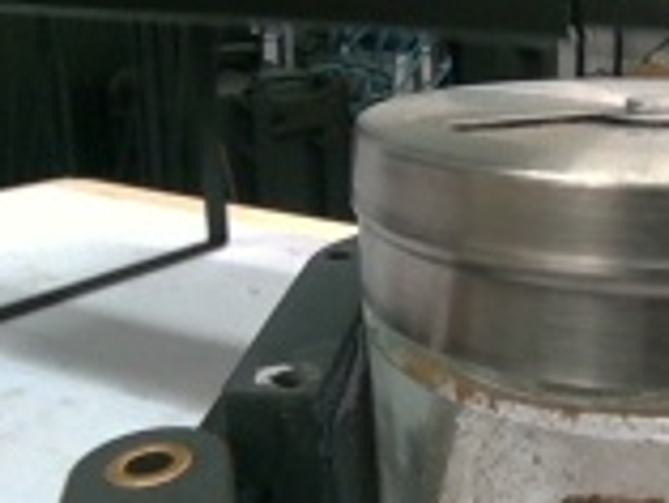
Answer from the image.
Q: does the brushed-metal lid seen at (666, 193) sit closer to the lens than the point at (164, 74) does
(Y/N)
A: Y
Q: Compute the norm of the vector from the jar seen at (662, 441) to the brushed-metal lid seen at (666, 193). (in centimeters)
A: 1.5 centimeters
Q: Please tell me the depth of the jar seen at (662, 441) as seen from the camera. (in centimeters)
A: 5.4 centimeters
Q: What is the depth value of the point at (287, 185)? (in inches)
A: 81.4 inches
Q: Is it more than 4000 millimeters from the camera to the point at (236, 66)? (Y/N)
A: N
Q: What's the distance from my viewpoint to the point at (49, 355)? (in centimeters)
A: 39.6 centimeters
